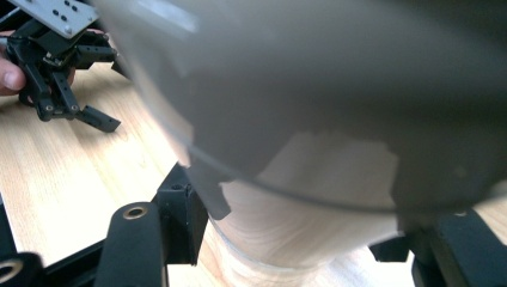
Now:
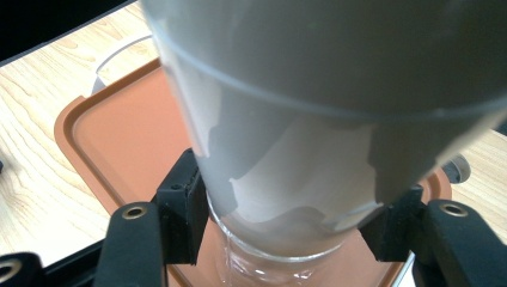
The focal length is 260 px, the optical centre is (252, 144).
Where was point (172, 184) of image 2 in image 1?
on the gripper
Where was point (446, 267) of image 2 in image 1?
on the gripper
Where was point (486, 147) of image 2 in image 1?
out of view
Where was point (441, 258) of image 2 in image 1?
on the gripper
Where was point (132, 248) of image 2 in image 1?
on the gripper
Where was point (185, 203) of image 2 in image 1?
on the gripper
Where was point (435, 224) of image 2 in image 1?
on the gripper
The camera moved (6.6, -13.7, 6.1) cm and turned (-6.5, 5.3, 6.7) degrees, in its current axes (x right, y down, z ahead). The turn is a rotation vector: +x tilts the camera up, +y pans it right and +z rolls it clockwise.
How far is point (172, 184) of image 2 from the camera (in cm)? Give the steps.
Same point in image 1: it moves with the camera, so can't triangulate
Estimated depth: about 7.5 cm
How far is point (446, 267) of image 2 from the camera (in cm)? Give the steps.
Same point in image 1: it moves with the camera, so can't triangulate
Estimated depth: about 5.5 cm
